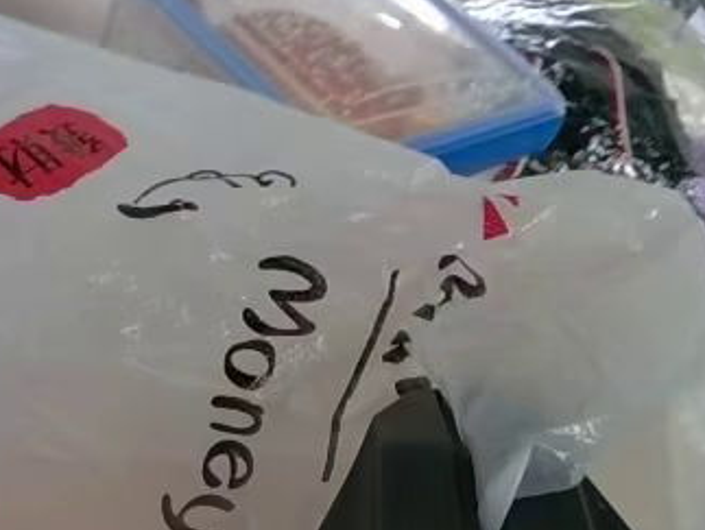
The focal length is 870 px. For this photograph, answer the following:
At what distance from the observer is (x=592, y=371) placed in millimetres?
85

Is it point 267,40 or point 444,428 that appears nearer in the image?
point 444,428

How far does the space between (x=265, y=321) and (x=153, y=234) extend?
0.077 feet

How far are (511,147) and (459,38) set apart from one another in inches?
2.65

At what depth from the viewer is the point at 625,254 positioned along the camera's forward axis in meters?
0.103

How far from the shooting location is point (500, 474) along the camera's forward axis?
0.073 m

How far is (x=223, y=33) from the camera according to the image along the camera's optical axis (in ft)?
1.028

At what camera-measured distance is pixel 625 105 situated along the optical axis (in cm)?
48.0

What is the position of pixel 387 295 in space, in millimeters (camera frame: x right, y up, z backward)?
(5, -4, -119)

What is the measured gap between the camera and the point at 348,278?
12.2cm

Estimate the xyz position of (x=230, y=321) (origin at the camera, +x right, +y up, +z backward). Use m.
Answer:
(-0.017, -0.008, -0.120)

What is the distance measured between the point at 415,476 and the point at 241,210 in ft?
0.234

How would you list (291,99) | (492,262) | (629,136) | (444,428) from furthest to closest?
1. (629,136)
2. (291,99)
3. (492,262)
4. (444,428)

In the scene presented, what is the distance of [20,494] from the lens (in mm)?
106

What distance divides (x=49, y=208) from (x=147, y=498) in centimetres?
5.1

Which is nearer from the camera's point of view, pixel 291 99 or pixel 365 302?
pixel 365 302

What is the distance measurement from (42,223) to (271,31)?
0.218m

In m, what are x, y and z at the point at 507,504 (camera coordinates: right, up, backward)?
(0.013, -0.020, -0.070)

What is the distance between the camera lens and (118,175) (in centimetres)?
13.8

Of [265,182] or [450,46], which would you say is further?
[450,46]

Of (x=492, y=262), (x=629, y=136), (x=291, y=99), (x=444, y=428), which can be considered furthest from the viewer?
(x=629, y=136)

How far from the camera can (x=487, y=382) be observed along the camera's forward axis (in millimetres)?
83

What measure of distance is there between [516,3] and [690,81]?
0.146 metres
